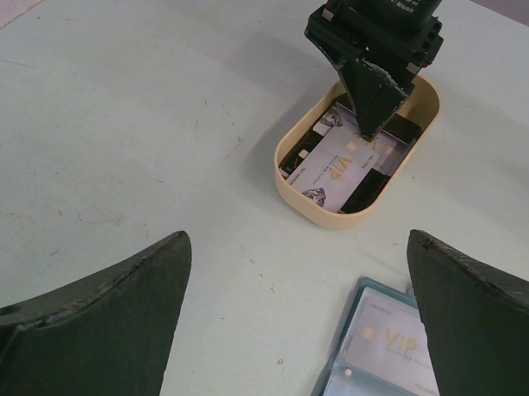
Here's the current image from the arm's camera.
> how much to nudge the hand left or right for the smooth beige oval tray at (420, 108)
right by 12.7 centimetres
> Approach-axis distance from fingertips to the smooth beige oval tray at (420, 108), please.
23.5 centimetres
